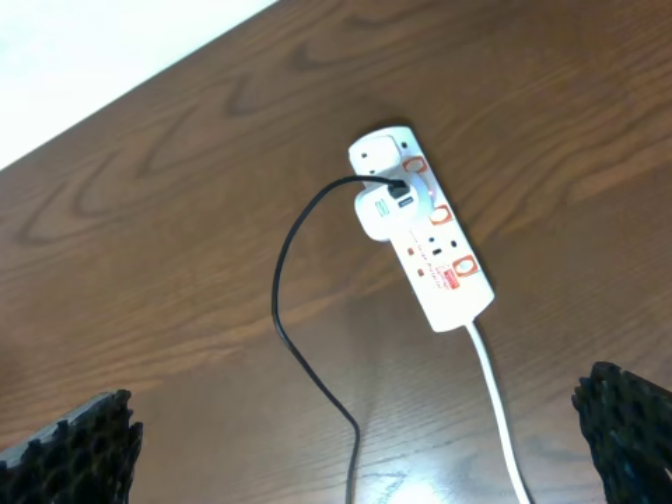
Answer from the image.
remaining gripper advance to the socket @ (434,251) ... 320 mm.
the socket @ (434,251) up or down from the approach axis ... Down.
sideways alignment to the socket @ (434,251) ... 88 mm right.
